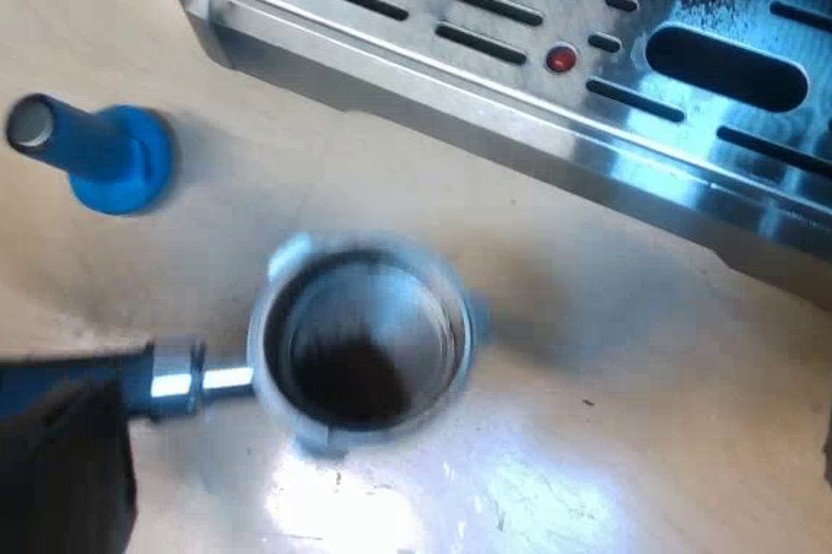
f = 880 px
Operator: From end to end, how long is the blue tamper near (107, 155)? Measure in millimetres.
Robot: Roughly 73 mm.
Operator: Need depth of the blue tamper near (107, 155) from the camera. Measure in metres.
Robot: Roughly 0.379 m.
